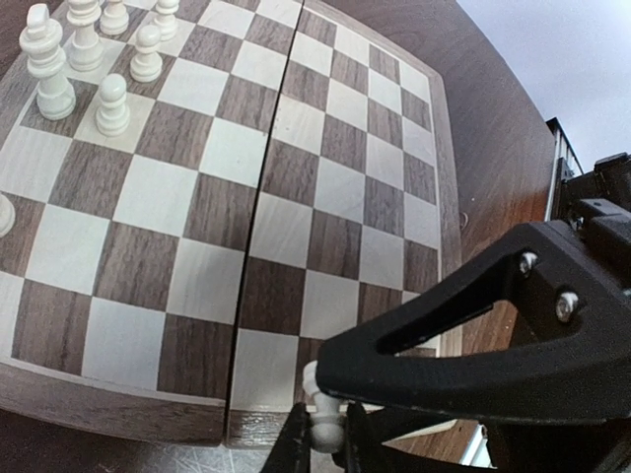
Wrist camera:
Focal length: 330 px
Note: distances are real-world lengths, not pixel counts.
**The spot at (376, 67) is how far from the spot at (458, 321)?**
Around 20 centimeters

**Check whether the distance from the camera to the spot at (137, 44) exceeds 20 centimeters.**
Nope

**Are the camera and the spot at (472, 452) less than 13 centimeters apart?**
Nope

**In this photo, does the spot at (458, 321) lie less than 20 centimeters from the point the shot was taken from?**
Yep

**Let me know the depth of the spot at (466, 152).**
Around 30 centimeters

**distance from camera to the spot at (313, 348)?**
Around 14 centimeters

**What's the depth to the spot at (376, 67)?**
Around 22 centimeters

